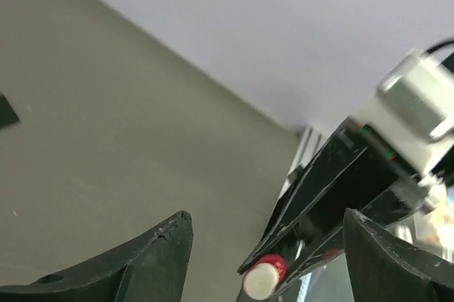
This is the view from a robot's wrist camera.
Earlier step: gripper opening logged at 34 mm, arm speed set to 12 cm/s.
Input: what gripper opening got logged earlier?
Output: The gripper opening was logged at 34 mm.
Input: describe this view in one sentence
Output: A tilted, slightly blurry wrist view shows two dark gripper fingers, a plain grey surface, a black object with a red and off-white round end, and a blurry pale device at the upper right.
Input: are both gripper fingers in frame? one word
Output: Yes
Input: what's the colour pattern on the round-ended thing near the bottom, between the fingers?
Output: It has an off-white round face with a red band around it.
